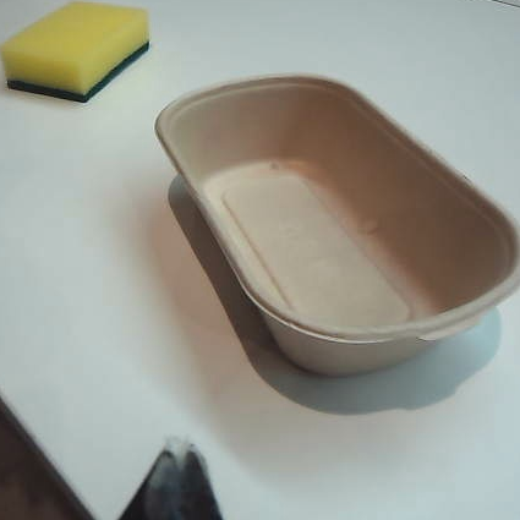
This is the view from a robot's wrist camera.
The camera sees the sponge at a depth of 0.383 metres.
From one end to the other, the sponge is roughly 0.119 metres.
